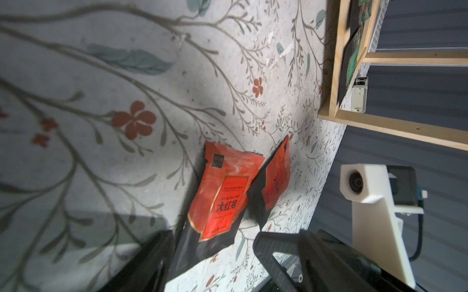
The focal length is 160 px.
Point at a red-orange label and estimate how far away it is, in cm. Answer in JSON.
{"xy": [226, 204], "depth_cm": 12.8}
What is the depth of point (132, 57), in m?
0.062
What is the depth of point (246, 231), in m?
0.185
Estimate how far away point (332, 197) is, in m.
0.589
